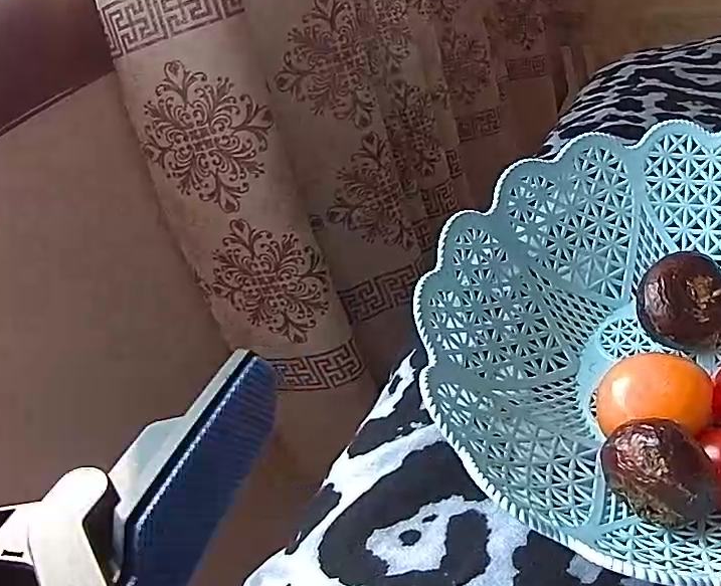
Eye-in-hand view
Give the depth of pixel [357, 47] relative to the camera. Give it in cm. roughly 61.7 centimeters
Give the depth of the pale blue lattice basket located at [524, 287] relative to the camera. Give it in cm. roughly 25.8 centimeters
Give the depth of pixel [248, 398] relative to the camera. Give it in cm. roughly 11.0 centimeters
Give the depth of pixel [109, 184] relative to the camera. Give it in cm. roughly 57.0 centimeters
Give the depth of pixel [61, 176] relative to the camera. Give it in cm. roughly 52.7 centimeters
